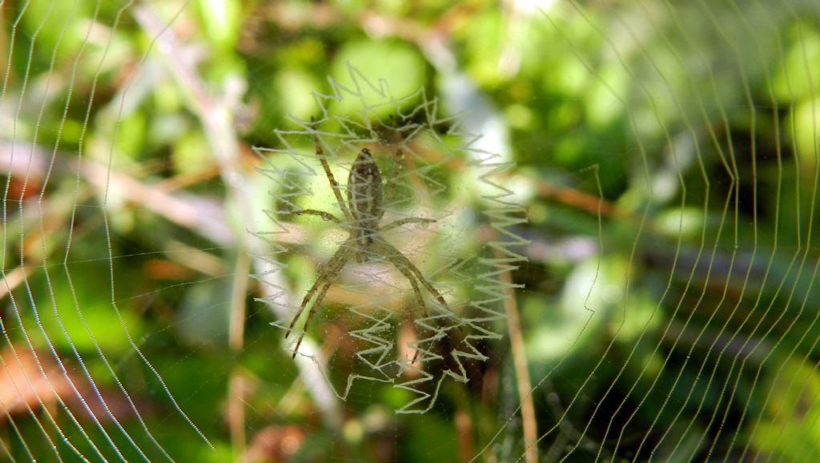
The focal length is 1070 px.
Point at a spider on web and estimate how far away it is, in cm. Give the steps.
Pixel: (360, 232)
Edges: (295, 357), (363, 149)
Size in pixels = √((363 - 295)² + (357 - 149)²) = 219 px
Physical size ≈ 2.1 cm
Distance from the camera = focal length · physical size / size in pixels = 1070 · 2.1 / 219 = 10.3 cm
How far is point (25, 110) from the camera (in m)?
0.12
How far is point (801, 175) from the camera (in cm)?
12.2
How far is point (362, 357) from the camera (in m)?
0.11
